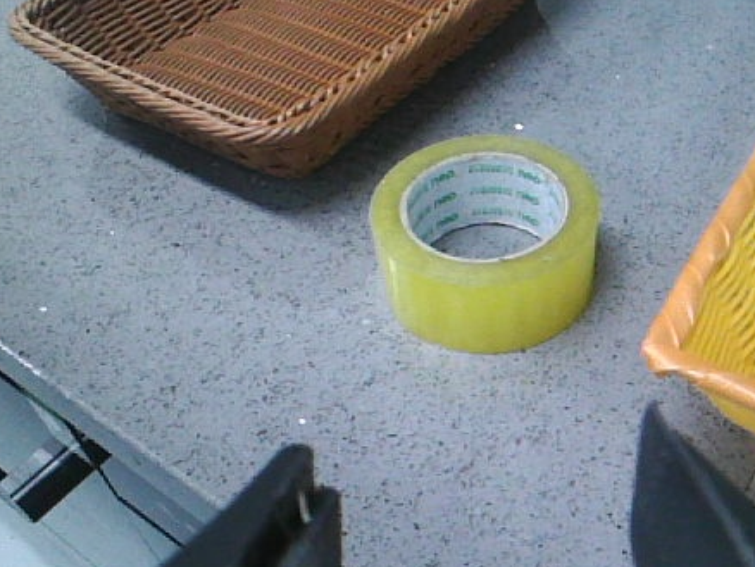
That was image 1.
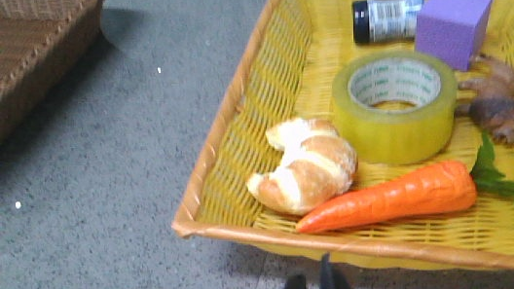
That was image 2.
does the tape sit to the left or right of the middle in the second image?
Right.
